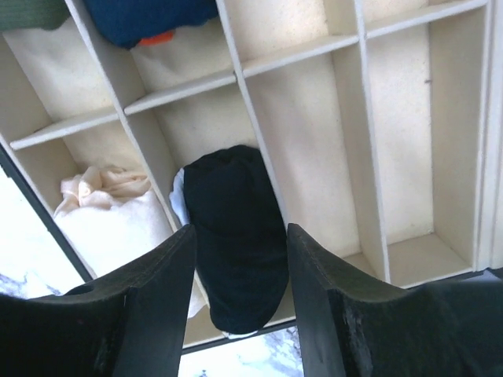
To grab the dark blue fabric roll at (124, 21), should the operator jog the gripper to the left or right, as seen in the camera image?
left
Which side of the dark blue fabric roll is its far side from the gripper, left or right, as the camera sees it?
left
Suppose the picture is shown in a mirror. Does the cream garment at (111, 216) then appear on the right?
yes
